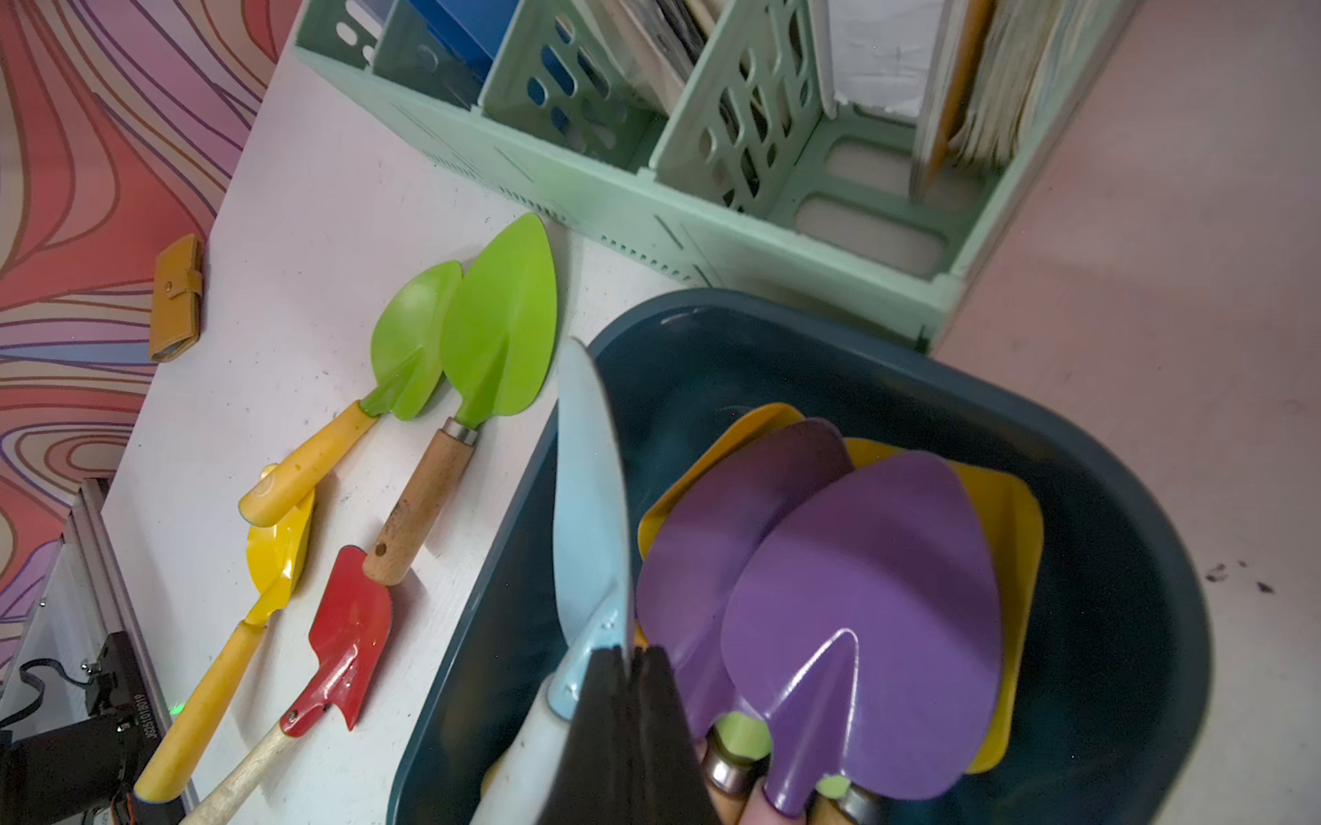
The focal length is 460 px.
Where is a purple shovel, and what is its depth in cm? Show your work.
Location: (860, 637)
Endpoints: (733, 683), (998, 600)
Apparent size = sqrt((998 - 733)^2 + (683 - 600)^2) = 278 px
Actual size: about 8.2 cm
Distance = focal length * actual size / apparent size = 460 * 8.2 / 278 = 13.6 cm
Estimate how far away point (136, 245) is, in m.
0.474
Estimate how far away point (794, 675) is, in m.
0.144
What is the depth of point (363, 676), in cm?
27.5
